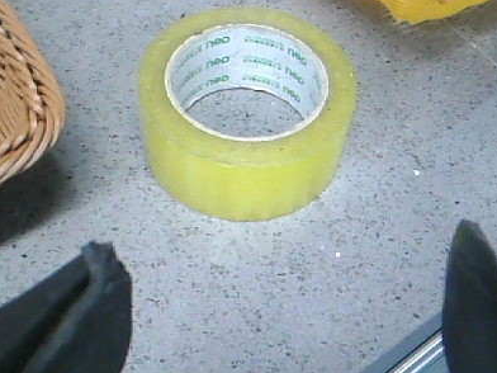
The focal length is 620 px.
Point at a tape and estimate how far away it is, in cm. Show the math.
Pixel: (258, 48)
Edges: (247, 8), (247, 220)
Size in pixels = 220 - 8 = 212 px
True size: about 11.8 cm
Depth = focal length * true size / size in pixels = 620 * 11.8 / 212 = 34.5 cm
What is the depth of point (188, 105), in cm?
35.7
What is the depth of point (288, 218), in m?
0.322
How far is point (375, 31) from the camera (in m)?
0.417
